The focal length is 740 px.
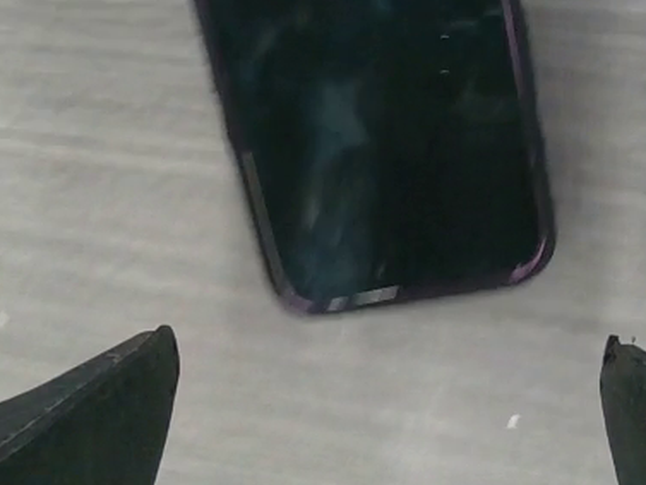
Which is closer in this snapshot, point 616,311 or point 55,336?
point 616,311

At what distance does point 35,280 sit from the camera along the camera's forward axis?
0.744ft

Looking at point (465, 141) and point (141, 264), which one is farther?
point (141, 264)

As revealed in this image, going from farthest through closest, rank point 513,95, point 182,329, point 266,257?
point 182,329 > point 266,257 > point 513,95

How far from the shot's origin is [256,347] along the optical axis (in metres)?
0.215

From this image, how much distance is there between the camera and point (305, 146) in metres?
0.188

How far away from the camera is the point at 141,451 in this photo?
13.4cm

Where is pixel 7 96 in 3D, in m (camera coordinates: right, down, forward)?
(-0.086, -0.040, 0.215)

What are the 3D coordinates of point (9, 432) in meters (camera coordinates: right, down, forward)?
(-0.039, 0.024, 0.096)

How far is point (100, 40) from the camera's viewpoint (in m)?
0.204

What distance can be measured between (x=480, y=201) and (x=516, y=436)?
0.231 feet

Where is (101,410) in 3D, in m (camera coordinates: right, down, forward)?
(-0.034, 0.026, 0.117)

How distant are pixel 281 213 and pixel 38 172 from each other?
0.245ft

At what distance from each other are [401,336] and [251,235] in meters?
0.050

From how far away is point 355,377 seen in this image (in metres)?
0.210

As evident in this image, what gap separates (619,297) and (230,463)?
12.4cm

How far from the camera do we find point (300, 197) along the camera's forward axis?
7.52 inches

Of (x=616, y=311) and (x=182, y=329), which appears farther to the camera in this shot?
(x=182, y=329)

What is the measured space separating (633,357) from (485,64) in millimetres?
80

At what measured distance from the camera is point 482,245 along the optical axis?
18.3cm

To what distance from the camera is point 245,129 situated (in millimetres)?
190

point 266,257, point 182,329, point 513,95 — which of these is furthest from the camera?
point 182,329

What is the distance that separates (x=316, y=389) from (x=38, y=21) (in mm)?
125
